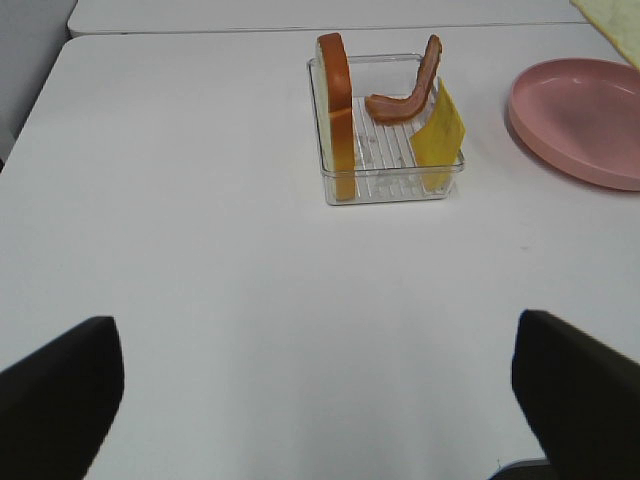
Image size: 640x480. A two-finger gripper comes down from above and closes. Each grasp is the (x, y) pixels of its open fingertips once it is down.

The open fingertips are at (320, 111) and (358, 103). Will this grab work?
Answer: Yes

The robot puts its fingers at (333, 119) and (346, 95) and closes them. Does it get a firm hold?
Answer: No

